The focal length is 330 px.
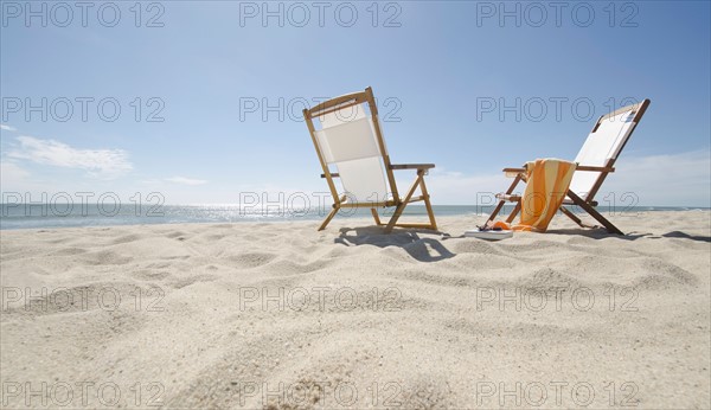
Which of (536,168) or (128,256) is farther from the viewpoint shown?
(536,168)

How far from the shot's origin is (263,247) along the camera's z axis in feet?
9.23

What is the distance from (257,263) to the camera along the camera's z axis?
88.0 inches

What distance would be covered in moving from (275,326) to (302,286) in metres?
0.47

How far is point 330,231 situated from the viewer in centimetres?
414

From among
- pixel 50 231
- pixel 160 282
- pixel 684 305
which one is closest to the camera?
pixel 684 305

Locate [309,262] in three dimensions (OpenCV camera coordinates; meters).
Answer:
(-0.30, 0.38, 2.17)

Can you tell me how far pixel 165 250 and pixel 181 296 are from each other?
4.36 ft

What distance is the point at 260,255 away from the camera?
2.37 m

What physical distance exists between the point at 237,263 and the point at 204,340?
3.92ft

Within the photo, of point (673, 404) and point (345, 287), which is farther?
point (345, 287)

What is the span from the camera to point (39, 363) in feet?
3.32

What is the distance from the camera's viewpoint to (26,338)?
115 cm

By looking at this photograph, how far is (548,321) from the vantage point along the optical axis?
129cm

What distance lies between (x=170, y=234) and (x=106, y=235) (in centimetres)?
59

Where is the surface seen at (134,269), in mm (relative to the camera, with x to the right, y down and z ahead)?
(-1366, 399, 2018)

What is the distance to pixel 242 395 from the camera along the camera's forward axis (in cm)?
84

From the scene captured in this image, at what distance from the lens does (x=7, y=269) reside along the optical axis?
191 cm

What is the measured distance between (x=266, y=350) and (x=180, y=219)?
1258 cm

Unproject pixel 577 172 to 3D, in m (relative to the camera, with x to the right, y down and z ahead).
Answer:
(3.12, -0.46, 4.58)

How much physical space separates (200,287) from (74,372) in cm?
71

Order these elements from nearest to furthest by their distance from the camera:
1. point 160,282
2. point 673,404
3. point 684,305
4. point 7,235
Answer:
1. point 673,404
2. point 684,305
3. point 160,282
4. point 7,235

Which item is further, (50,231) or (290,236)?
(50,231)
